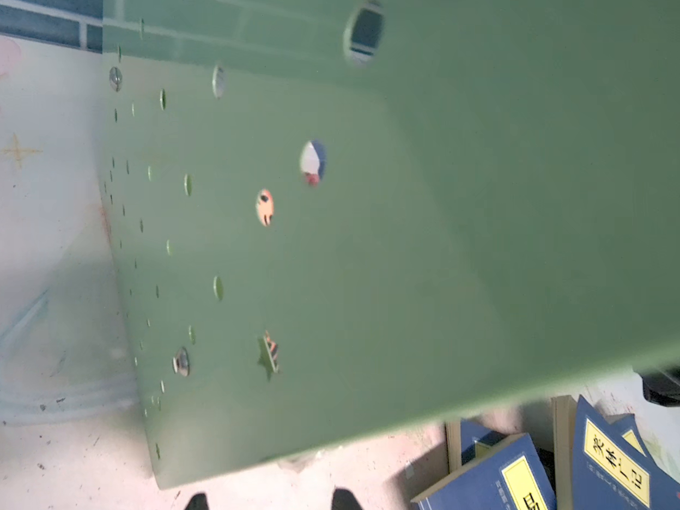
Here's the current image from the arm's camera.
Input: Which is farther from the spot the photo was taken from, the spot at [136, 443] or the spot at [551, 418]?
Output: spot at [551, 418]
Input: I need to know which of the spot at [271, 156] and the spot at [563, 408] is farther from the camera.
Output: spot at [563, 408]
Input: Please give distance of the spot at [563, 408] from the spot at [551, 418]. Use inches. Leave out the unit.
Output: 2.5
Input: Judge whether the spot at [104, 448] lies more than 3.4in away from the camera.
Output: yes
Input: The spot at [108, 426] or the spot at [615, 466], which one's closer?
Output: spot at [108, 426]
